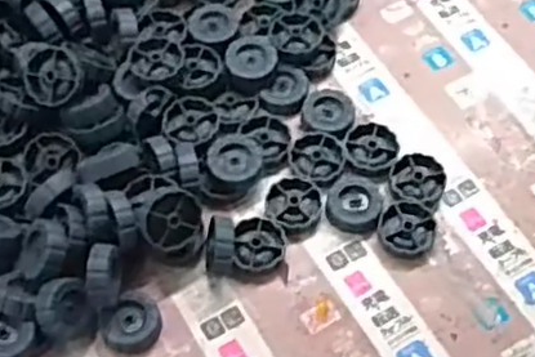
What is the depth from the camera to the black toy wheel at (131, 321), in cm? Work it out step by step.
Opposite edges: (99, 325), (162, 325)
Physical size across the line of sight ≈ 4.0 cm
Size in pixels = 162 - 99 = 63 px
Focal length ≈ 790 px
Depth = focal length · physical size / size in pixels = 790 · 4.0 / 63 = 50.2 cm
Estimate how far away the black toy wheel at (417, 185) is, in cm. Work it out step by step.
Opposite edges: (388, 174), (445, 190)
Physical size across the line of sight ≈ 4.1 cm
Size in pixels = √((445 - 388)² + (190 - 174)²) = 59 px
Depth = focal length · physical size / size in pixels = 790 · 4.1 / 59 = 54.9 cm
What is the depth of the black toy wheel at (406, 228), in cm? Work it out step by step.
Opposite edges: (406, 201), (406, 262)
Physical size across the line of sight ≈ 4.1 cm
Size in pixels = 262 - 201 = 61 px
Depth = focal length · physical size / size in pixels = 790 · 4.1 / 61 = 53.1 cm
